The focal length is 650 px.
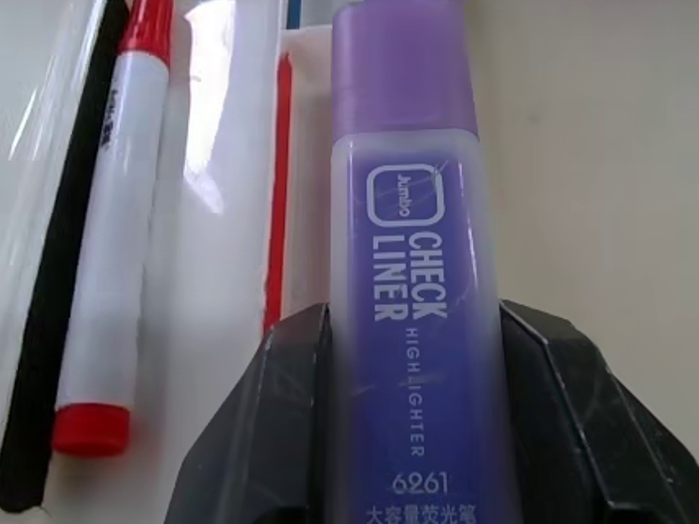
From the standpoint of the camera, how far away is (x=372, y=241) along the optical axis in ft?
0.297

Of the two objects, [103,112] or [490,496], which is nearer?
[490,496]

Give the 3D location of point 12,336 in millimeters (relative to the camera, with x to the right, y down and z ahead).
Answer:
(-66, 15, 127)

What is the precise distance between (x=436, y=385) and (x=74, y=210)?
99 mm

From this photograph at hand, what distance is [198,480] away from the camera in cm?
6.3

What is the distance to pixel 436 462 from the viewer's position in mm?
75

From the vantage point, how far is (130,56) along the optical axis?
16.1cm

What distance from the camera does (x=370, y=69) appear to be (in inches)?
4.27

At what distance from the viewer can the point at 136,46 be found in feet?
0.534

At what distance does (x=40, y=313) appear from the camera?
0.424 feet

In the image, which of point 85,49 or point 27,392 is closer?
point 27,392

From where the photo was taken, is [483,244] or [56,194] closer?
[483,244]

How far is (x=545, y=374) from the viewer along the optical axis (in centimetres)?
7.3

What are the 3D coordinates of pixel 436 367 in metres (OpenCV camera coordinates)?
(0.011, 0.013, 0.080)

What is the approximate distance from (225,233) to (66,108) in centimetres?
5.1

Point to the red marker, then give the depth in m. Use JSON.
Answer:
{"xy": [115, 208], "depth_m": 0.144}
